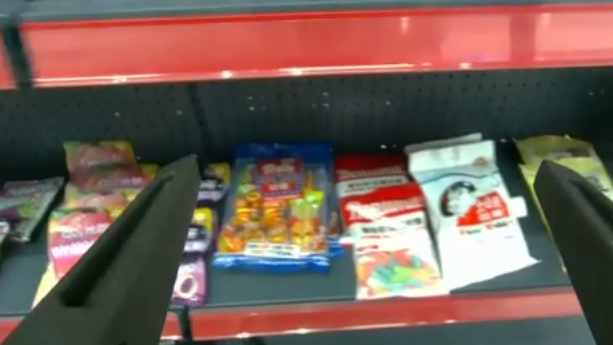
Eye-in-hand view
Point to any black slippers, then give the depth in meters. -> I don't see the black slippers anywhere in the frame.
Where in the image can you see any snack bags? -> (x=365, y=234)
